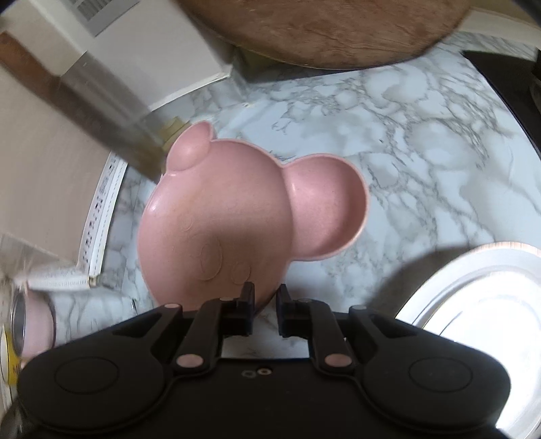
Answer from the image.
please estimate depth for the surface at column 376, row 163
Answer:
Around 21.3 centimetres
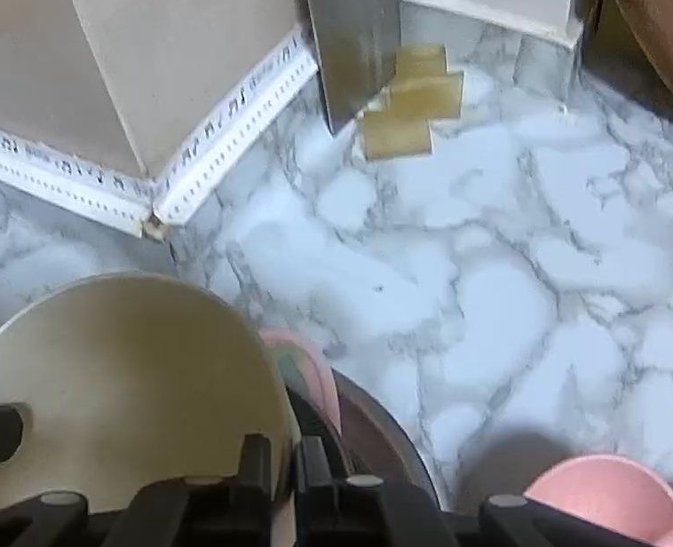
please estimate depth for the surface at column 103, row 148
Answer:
Around 31.3 centimetres
